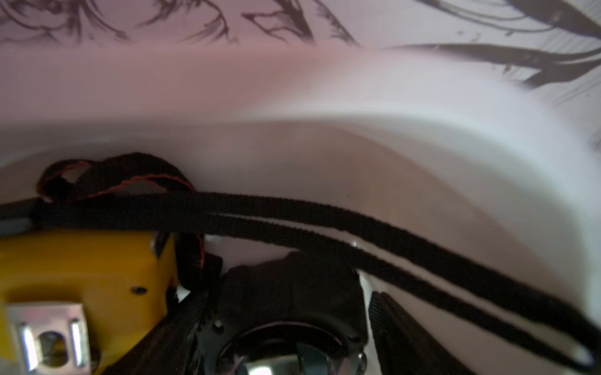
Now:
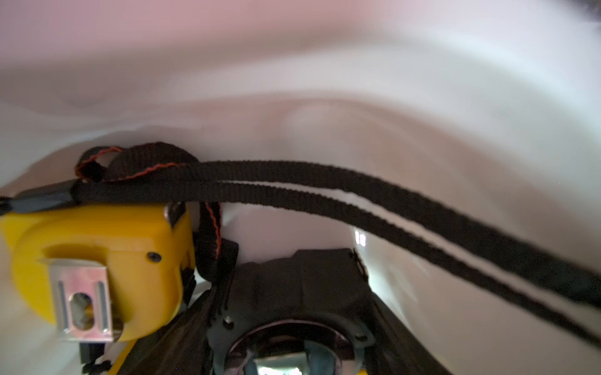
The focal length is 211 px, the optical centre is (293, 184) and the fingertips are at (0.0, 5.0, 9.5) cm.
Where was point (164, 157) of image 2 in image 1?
[143, 168]
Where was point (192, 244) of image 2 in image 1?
[175, 260]
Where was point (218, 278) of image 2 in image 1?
[206, 283]
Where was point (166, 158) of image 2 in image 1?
[145, 170]
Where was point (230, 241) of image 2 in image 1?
[214, 256]
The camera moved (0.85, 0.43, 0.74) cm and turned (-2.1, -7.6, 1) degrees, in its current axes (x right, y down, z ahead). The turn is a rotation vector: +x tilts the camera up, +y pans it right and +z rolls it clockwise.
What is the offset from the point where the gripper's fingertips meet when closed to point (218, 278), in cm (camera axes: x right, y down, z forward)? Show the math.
In image 1: (206, 283)
Lens distortion: small
Without the rotation = (206, 283) rotated by (2.1, 7.6, -1) degrees = (240, 271)
Shift in x = 240 − 218 = 22 px
Pixels from centre = 240 − 293 = -53 px
Depth = (focal length × move right − pixels from centre × move ahead) ÷ shift = (211 × 0.85 − (-53) × 0.74) ÷ 22 = (179.35 − (-39.22)) ÷ 22 = 218.57 ÷ 22 = 9.9 cm
Right of the camera ≈ -3.5 cm
Down from the camera ≈ 4.2 cm
Offset = (right, down, depth) − fingertips = (-3.5, 4.2, 9.9) − (0.0, 5.0, 9.5) = (-3.5, -0.8, 0.4) cm
Between the fingers? maybe
